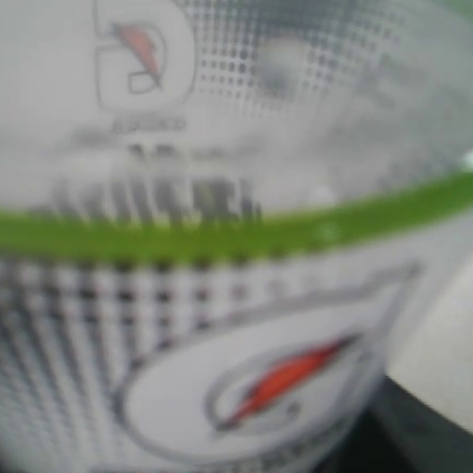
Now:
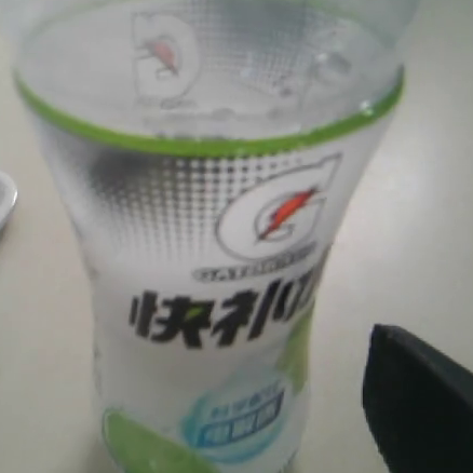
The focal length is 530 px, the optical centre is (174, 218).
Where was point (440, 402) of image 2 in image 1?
on the gripper
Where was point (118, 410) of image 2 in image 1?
out of view
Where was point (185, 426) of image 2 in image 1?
out of view
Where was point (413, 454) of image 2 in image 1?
on the gripper
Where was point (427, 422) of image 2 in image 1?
on the gripper
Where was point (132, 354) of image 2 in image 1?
out of view
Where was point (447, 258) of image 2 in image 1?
out of view
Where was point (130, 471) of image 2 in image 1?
out of view
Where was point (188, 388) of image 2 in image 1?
out of view
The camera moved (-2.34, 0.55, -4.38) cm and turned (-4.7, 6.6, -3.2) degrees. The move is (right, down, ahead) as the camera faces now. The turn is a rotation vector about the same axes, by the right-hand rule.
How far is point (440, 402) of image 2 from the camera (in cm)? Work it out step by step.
Match in image 1: it moves with the camera, so can't triangulate
Depth ≈ 8.4 cm
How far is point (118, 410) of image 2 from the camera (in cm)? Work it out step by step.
Match in image 1: out of view, so can't triangulate
Depth ≈ 14.2 cm
